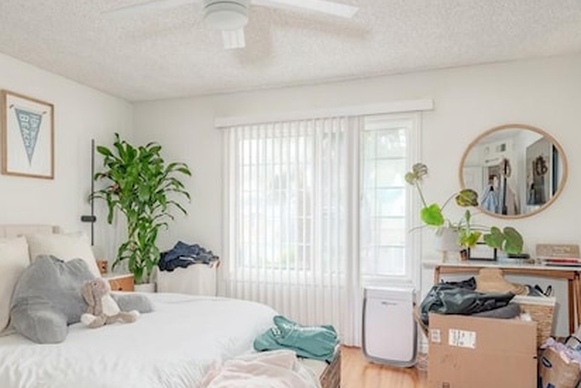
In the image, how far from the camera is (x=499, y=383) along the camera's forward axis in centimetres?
280

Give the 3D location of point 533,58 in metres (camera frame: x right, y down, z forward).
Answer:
(1.88, -1.05, 3.64)

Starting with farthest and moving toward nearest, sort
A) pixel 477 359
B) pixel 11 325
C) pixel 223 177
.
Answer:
pixel 223 177, pixel 477 359, pixel 11 325

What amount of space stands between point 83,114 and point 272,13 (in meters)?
2.26

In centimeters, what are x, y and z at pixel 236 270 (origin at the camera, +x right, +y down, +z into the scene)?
(-56, 78, 426)

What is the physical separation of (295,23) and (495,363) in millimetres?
2521

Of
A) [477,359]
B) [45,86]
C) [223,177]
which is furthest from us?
[223,177]

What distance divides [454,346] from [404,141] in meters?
1.85

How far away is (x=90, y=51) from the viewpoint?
3.13m

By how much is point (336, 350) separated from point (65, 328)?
137 cm

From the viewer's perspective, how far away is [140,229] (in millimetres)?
4036

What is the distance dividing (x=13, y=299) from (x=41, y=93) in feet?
7.12

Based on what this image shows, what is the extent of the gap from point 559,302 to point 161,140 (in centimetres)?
390

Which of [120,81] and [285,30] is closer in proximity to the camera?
[285,30]

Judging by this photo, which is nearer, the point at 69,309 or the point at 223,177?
the point at 69,309

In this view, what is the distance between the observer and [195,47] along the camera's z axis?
3.15 meters

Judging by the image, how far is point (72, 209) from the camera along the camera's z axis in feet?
12.3

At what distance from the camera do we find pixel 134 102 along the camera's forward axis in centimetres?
462

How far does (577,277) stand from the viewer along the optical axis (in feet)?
10.6

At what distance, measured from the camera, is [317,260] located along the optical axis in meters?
4.03

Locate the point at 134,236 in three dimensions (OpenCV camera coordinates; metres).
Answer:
(-1.57, 0.42, 4.12)

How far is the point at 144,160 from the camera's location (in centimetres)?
408

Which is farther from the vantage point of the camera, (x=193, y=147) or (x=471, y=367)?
(x=193, y=147)
